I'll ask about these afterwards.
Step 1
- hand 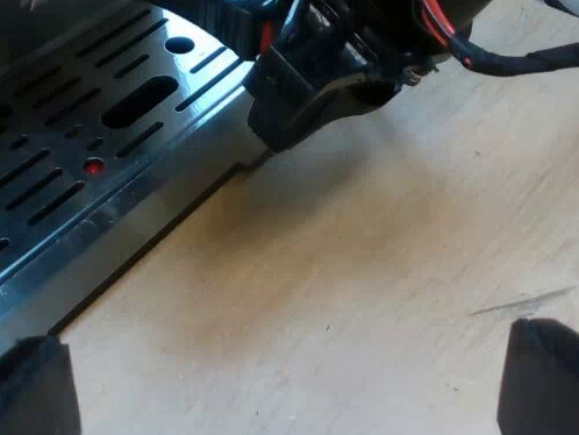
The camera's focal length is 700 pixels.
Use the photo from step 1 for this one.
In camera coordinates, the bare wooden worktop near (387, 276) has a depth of 16.2 in.
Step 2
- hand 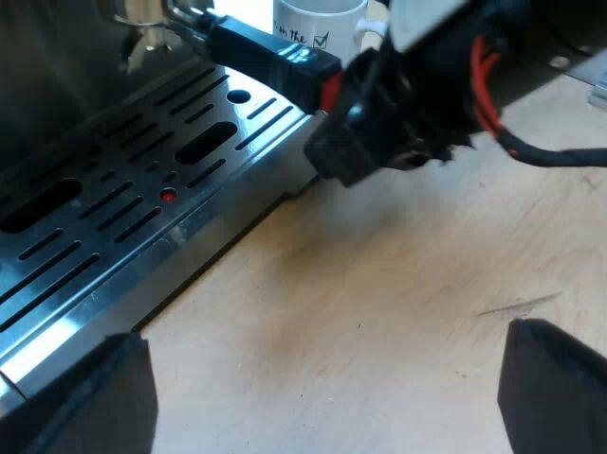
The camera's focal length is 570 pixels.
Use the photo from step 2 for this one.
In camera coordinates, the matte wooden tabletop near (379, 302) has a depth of 15.7 in.
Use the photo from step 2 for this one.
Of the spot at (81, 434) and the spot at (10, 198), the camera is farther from the spot at (10, 198).
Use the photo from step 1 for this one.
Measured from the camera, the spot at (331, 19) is 11.0 in away.
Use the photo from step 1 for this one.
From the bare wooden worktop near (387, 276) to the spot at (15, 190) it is 8.3 in.
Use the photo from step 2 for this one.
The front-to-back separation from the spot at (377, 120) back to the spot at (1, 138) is 3.8 in.
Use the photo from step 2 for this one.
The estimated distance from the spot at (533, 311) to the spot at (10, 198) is 13.9 in.
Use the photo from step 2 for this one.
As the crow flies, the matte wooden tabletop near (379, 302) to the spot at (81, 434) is 12.7 in.
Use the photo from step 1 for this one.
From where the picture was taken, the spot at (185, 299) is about 15.3 in away.
